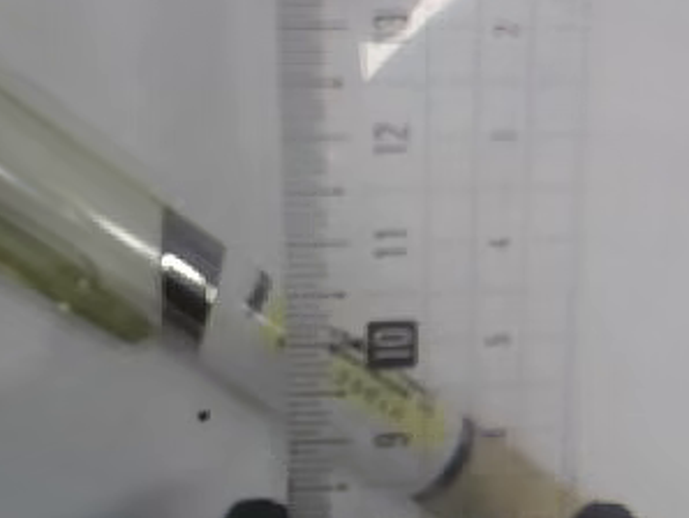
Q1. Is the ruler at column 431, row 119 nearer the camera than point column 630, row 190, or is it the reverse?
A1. Between the ruler at column 431, row 119 and point column 630, row 190, the one that comes first in depth is the ruler at column 431, row 119.

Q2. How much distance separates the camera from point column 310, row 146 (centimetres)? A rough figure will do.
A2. Relative to the camera, point column 310, row 146 sits at a depth of 11 centimetres.

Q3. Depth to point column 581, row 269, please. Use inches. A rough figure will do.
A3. The distance between the lens and point column 581, row 269 is 5 inches.

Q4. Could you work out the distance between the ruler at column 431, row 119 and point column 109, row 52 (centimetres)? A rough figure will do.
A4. The Euclidean distance from the ruler at column 431, row 119 to point column 109, row 52 measures 4 centimetres.

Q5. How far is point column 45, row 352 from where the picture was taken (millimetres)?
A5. Point column 45, row 352 sits 126 millimetres from the camera.

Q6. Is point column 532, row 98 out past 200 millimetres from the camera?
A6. Nope

